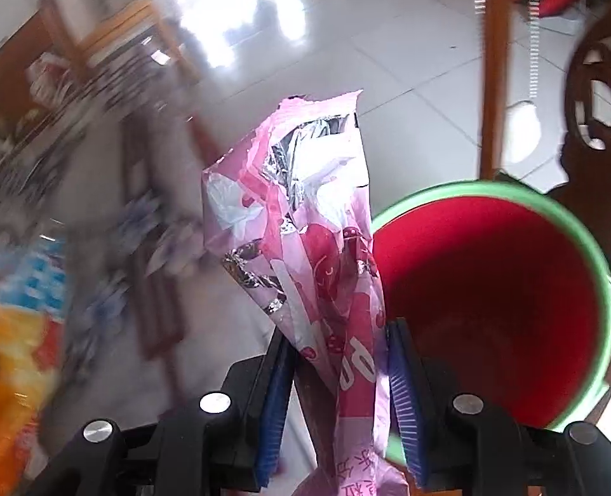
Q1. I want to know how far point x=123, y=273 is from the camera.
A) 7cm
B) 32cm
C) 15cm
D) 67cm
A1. B

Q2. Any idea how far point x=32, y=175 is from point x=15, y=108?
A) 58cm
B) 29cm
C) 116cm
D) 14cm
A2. B

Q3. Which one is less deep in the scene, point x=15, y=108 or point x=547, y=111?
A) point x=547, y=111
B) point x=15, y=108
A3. B

